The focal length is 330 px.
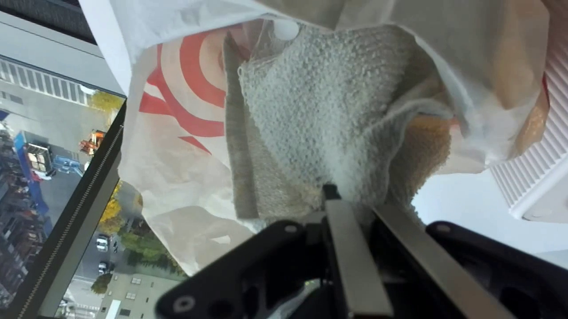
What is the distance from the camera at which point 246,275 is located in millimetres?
93

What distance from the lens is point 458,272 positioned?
0.090 m

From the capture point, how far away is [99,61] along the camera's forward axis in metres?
1.327

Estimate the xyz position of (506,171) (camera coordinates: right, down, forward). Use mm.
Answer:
(195, 9, 288)

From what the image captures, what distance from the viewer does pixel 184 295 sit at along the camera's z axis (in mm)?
83

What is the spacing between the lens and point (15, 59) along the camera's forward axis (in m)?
1.341

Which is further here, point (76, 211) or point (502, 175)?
point (76, 211)

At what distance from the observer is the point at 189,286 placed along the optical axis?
3.42 inches

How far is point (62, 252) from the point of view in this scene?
86.6cm

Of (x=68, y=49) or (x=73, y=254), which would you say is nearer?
(x=73, y=254)

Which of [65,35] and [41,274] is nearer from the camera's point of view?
[41,274]

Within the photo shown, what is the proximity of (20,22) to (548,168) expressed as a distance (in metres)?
1.618

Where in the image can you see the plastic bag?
(186, 177)

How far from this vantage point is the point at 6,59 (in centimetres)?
134.3

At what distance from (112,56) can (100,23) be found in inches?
1.60

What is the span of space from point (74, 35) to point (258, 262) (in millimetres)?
1504

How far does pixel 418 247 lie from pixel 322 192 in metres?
0.059

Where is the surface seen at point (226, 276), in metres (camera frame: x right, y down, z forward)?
(-0.017, 0.032, 0.091)
